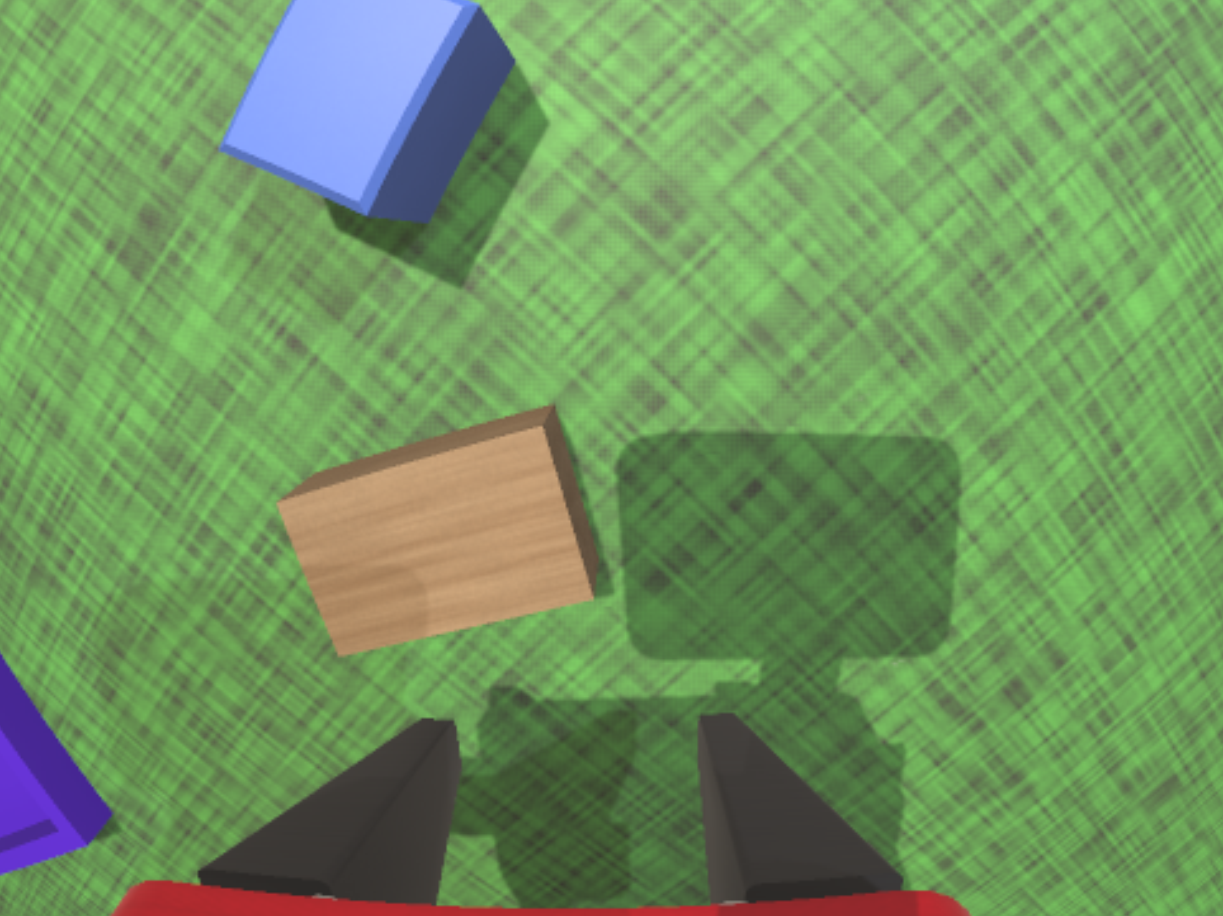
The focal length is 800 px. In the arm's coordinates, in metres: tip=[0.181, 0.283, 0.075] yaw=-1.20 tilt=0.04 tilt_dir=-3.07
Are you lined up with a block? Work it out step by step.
Block: at (445, 534)
Where the gripper would land: (588, 646)
Error right in the picture ≈ -0.021 m
Error up in the picture ≈ 0.030 m
Picture right, in the arm's axes = (cos(yaw), sin(yaw)) = (cos(-1.20), sin(-1.20)) = (0.362, -0.932)
Picture up, in the arm's axes = (-sin(yaw), cos(yaw)) = (0.932, 0.362)
Move = error right × picture right + error up × picture up = -0.021 × (0.362, -0.932) + 0.030 × (0.932, 0.362) = (0.020, 0.030) m
New position = tip + move = (0.181, 0.283) + (0.020, 0.030) = (0.201, 0.313) m
Distance to move = √(0.020² + 0.030²) = 0.036 m
Lined up (within 0.02 m)? 0.036 ≥ 0.02, so no
